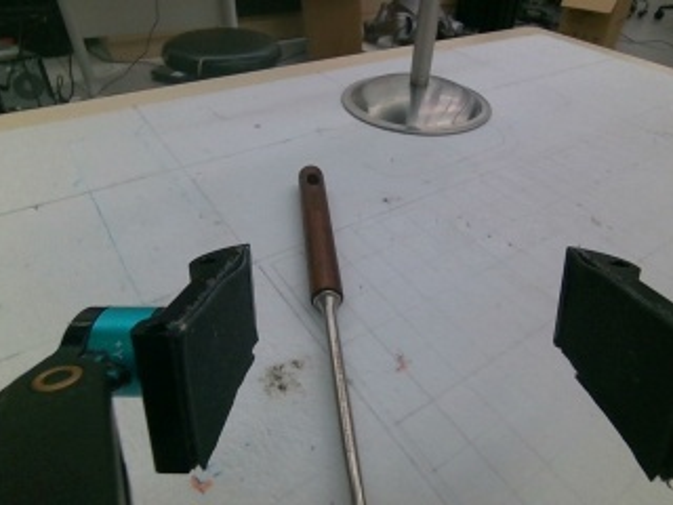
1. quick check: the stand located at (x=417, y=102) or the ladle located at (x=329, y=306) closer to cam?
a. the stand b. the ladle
b. the ladle
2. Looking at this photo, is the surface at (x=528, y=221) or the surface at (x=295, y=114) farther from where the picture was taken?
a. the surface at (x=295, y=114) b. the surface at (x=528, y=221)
a. the surface at (x=295, y=114)
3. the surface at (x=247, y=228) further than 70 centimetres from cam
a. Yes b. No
b. No
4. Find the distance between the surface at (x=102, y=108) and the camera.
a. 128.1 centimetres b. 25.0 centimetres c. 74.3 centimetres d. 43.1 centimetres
d. 43.1 centimetres
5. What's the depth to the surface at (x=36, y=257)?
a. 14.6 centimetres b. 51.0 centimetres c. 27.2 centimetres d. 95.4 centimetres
c. 27.2 centimetres
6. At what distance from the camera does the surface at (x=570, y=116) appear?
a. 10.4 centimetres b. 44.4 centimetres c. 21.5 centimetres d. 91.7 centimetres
b. 44.4 centimetres
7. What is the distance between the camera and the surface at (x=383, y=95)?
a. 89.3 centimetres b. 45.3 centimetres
b. 45.3 centimetres
